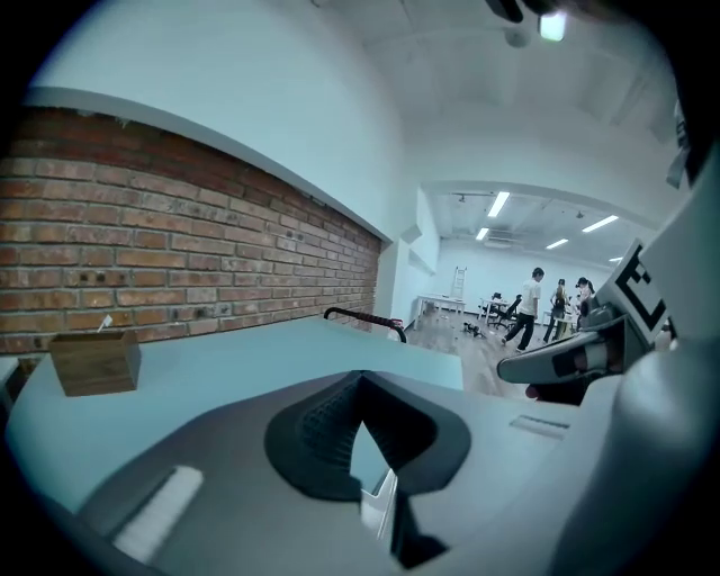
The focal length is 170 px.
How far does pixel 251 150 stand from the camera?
418 millimetres

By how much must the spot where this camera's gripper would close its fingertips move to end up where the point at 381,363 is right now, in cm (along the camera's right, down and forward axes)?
(6.7, 19.7, 41.5)

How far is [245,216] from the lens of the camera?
1.866ft

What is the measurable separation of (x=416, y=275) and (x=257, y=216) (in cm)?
323.0

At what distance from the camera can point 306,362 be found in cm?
47.5

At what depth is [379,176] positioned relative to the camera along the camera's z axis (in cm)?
121.6

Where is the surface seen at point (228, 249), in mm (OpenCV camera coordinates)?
(-486, -144, 535)

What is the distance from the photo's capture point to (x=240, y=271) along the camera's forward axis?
1.926ft

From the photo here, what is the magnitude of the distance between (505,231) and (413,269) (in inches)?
177.76

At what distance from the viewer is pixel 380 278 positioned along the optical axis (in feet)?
5.75

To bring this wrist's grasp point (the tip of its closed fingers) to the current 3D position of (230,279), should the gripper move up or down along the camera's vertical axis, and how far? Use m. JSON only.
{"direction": "up", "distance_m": 0.084}

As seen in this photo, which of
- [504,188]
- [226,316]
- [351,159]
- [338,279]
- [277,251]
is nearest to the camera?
[226,316]

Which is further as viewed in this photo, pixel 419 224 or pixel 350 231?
pixel 419 224

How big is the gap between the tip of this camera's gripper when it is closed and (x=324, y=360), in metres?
0.45

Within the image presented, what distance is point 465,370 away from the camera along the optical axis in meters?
1.85

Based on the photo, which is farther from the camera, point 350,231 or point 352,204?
point 350,231

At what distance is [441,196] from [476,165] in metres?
2.27

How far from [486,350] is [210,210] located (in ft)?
12.25

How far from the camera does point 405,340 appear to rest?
2.470 feet

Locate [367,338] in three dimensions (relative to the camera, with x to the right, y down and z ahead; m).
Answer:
(0.037, 0.228, 0.745)

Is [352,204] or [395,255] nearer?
[352,204]

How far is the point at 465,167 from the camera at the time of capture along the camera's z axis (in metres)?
1.36

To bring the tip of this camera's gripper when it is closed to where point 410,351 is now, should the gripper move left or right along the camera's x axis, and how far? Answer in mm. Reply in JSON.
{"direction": "right", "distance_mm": 198}

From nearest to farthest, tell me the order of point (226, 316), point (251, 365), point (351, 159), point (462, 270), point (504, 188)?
point (251, 365)
point (226, 316)
point (351, 159)
point (504, 188)
point (462, 270)

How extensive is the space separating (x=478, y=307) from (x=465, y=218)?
10.131ft

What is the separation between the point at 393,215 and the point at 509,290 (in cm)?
587.0

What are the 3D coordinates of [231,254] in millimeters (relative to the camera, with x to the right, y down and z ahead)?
(-483, -124, 546)
